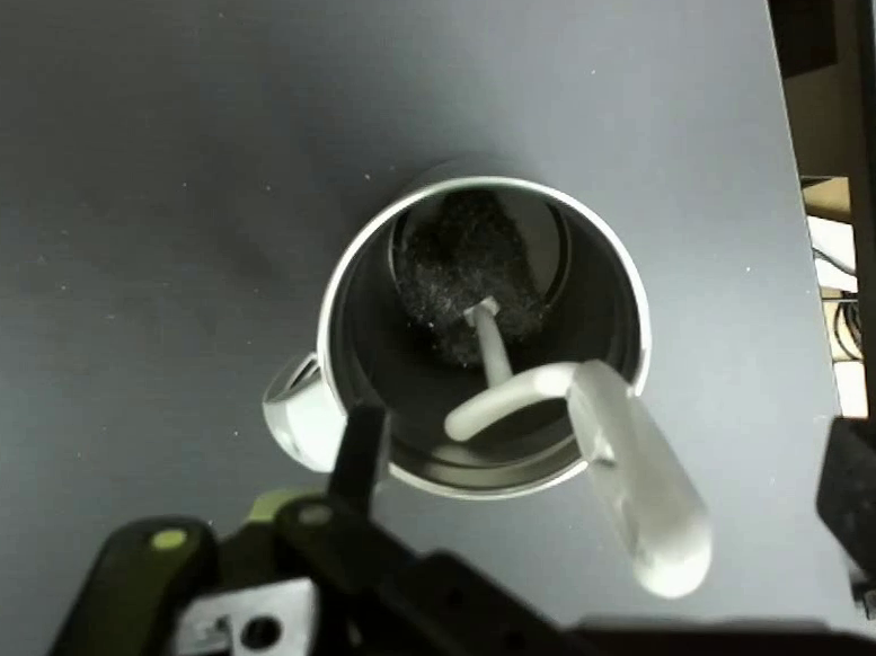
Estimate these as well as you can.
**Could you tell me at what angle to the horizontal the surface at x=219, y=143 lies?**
~0°.

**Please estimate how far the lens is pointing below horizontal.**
~78°.

